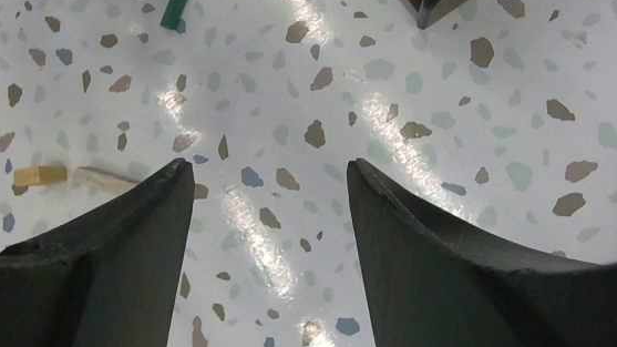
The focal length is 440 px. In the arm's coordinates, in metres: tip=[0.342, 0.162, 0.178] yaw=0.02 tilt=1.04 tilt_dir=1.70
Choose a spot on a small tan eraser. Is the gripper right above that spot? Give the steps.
Small tan eraser: at (40, 175)
Spot straight below the gripper: (315, 177)
Error right in the picture ≈ -0.201 m
Error up in the picture ≈ 0.001 m
Picture right, in the arm's axes = (cos(yaw), sin(yaw)) = (cos(0.02), sin(0.02)) = (1.000, 0.020)
Picture up, in the arm's axes = (-sin(yaw), cos(yaw)) = (-0.020, 1.000)
Move = error right · picture right + error up · picture up = -0.201 · (1.000, 0.020) + 0.001 · (-0.020, 1.000) = (-0.201, -0.003) m
New position = tip + move = (0.342, 0.162) + (-0.201, -0.003) = (0.141, 0.159) m
Distance to move = √((-0.201)² + (-0.003)²) = 0.201 m
Lined up (within 0.02 m)? 0.201 ≥ 0.02, so no
